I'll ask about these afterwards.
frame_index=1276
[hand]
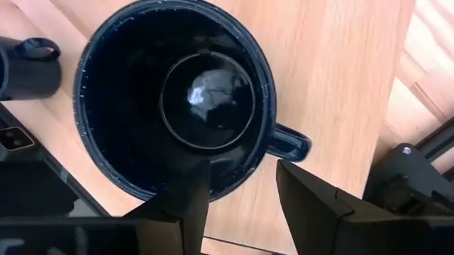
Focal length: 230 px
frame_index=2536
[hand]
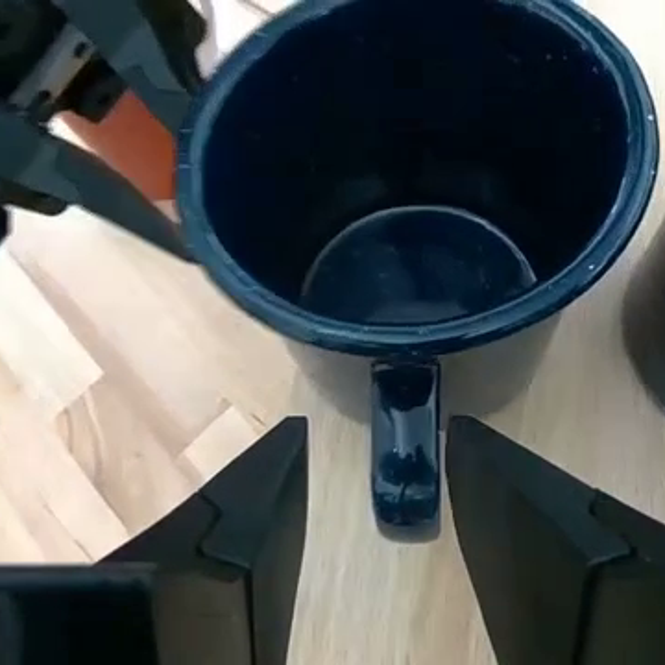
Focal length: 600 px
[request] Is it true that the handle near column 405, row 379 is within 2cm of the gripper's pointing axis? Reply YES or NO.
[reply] YES
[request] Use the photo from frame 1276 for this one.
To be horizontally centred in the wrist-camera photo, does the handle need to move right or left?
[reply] right
